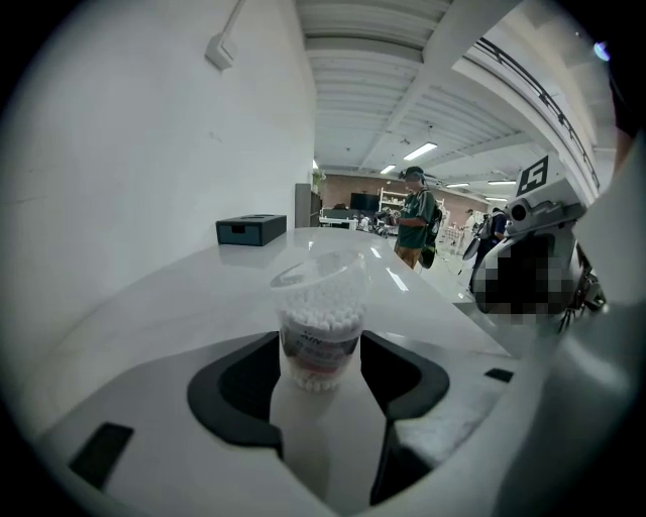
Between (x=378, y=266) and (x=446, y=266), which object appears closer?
(x=378, y=266)

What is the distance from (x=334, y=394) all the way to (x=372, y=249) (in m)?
0.416

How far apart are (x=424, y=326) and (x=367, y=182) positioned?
4.504 metres

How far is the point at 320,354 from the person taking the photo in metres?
0.072

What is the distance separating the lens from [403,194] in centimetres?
393.4

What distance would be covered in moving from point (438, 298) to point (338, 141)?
4.183m

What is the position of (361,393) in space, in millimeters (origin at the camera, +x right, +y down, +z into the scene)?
(30, 102, 91)

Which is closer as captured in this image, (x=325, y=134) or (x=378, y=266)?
(x=378, y=266)

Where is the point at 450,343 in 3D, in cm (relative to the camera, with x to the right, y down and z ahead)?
(14.4, 9.6, 12.7)

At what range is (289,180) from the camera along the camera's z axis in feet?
3.370

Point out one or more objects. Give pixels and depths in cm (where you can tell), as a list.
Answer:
- person (414,216)
- container (320,324): 6.8 cm

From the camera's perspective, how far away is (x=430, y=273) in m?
2.616

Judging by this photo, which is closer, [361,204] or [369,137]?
[369,137]

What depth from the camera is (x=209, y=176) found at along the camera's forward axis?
333mm

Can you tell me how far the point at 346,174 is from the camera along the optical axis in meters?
3.860

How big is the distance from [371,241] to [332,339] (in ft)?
1.766

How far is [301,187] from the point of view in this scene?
1.204m

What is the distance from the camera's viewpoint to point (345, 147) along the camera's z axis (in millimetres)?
3447
